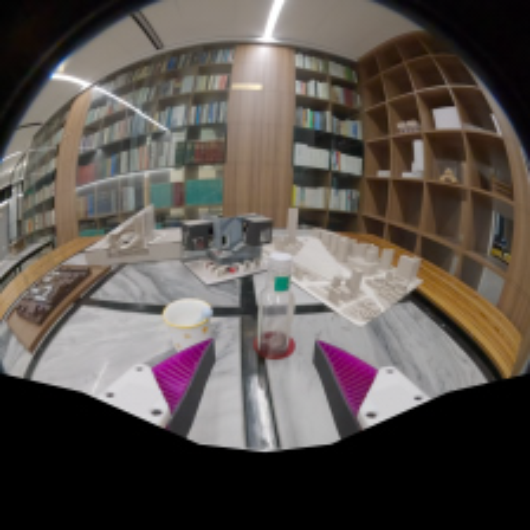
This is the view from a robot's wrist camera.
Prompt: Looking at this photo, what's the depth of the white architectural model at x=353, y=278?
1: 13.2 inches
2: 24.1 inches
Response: 2: 24.1 inches

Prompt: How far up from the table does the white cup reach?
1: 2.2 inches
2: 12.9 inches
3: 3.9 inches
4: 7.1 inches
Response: 3: 3.9 inches

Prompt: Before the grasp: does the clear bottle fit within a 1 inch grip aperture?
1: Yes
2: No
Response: 2: No

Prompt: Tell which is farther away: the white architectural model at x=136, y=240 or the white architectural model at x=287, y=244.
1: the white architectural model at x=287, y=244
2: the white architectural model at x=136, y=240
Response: 1: the white architectural model at x=287, y=244

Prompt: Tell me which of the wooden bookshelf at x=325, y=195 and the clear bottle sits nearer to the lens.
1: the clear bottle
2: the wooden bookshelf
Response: 1: the clear bottle

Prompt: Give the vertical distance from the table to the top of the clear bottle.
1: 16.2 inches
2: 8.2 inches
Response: 2: 8.2 inches

